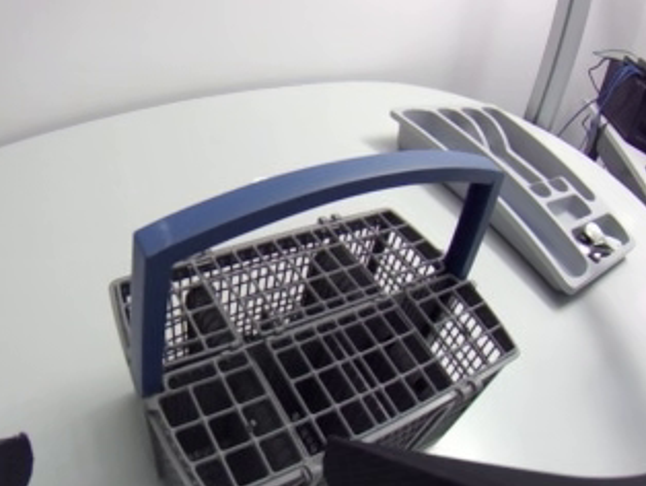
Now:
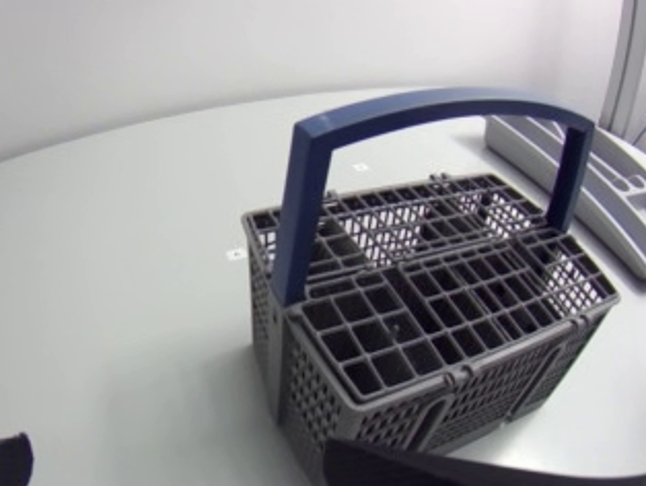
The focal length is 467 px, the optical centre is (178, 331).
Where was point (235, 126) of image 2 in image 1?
[134, 137]
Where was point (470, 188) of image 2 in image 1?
[362, 229]
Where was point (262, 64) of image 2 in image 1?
[165, 68]
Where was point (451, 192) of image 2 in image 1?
[339, 237]
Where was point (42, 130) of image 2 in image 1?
out of view
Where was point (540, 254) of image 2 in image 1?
[430, 310]
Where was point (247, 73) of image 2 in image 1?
[150, 77]
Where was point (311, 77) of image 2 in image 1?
[217, 77]
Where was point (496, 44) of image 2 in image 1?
[418, 36]
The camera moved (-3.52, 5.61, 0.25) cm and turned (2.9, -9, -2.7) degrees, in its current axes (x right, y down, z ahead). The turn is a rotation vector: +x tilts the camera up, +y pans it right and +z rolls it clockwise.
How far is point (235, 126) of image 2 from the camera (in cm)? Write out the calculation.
Match in image 1: (134, 137)
Lens distortion: too large to triangulate
Estimated depth ≈ 64.0 cm
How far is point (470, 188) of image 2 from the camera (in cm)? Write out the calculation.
Match in image 1: (362, 229)
Lens distortion: too large to triangulate
Estimated depth ≈ 28.4 cm
